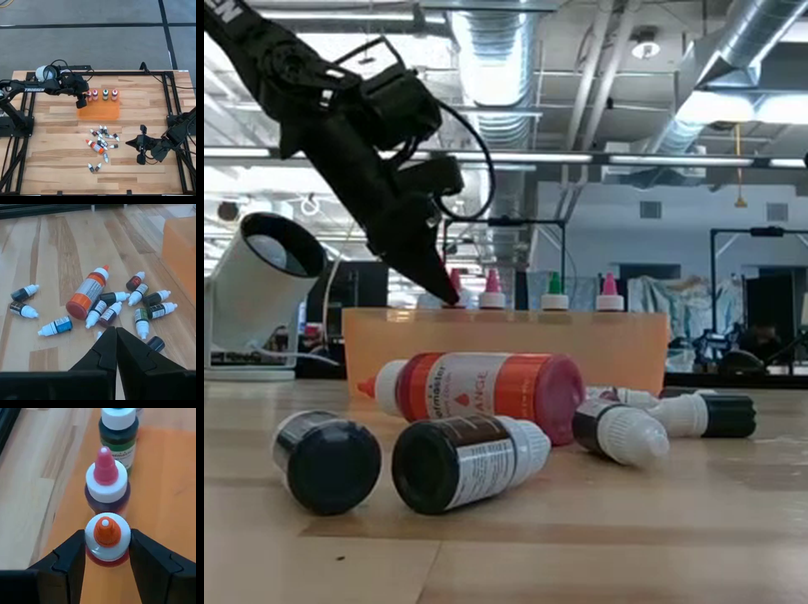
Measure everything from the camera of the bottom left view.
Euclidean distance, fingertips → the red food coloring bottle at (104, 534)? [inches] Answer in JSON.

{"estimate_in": 0.8}

